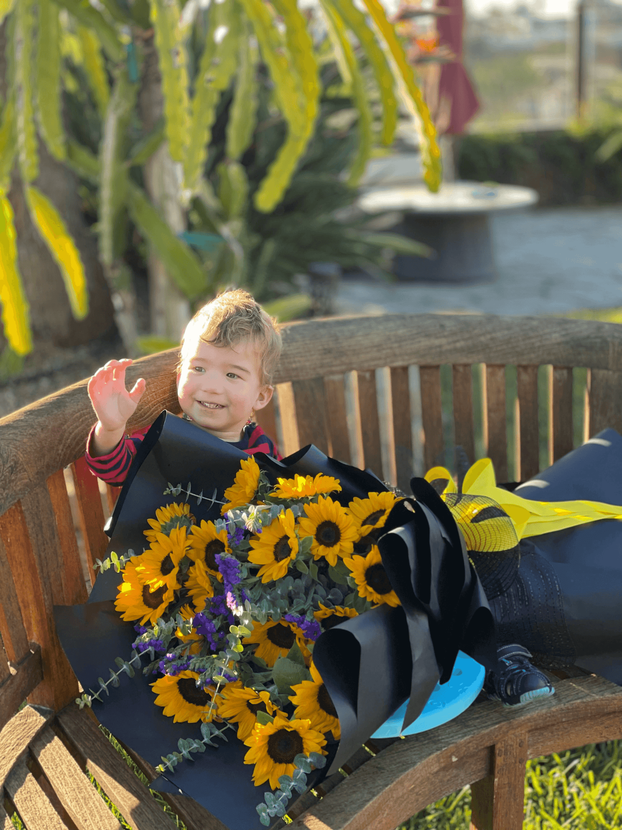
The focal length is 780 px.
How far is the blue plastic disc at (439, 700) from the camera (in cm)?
114.3
